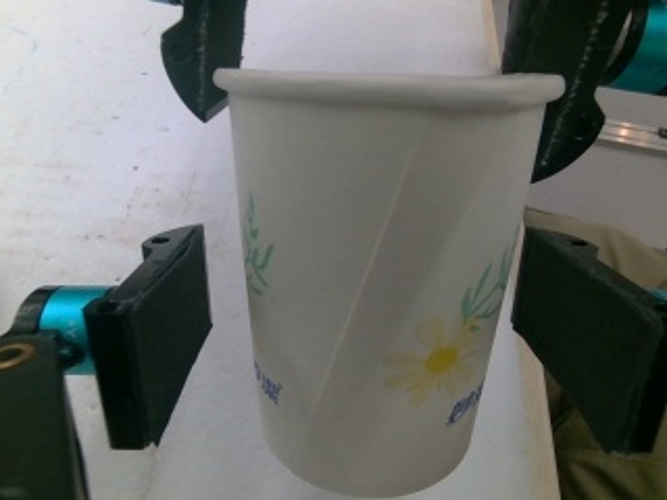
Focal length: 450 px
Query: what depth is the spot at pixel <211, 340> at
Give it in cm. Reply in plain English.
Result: It's roughly 19.0 cm from the lens.
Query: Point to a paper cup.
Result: <380, 282>
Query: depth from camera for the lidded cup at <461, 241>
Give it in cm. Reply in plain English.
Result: No lidded cup in view, so I can't say.
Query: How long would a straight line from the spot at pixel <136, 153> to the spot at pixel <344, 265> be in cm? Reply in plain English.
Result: Roughly 22.2 cm.
